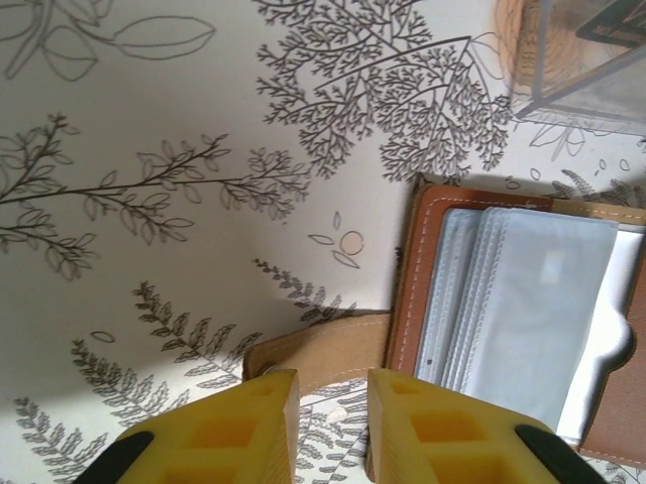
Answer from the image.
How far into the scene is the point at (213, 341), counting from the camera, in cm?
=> Around 10.5 centimeters.
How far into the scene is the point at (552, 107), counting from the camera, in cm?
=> Around 13.0 centimeters.
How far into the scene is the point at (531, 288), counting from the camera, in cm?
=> Around 12.8 centimeters.
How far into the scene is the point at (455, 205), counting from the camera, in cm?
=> Around 11.9 centimeters.
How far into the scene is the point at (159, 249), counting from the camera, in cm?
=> Around 9.4 centimeters.
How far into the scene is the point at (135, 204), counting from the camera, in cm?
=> Around 9.0 centimeters.
